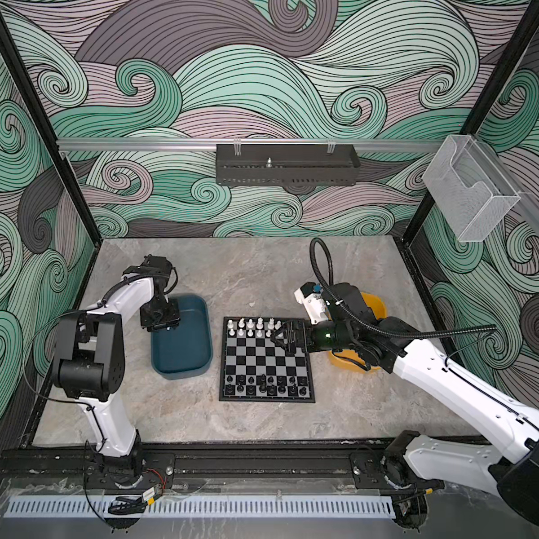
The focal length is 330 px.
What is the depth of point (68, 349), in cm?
50.5
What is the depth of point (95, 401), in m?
0.529
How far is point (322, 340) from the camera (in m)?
0.654
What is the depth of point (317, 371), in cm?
91.3
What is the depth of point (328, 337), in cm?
64.3
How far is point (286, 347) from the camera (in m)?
0.675
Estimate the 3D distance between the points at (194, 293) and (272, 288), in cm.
26.4
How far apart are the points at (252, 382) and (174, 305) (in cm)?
29.2
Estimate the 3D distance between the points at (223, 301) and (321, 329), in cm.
46.4
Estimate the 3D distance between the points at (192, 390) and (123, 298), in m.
0.405
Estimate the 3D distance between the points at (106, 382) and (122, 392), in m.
0.423
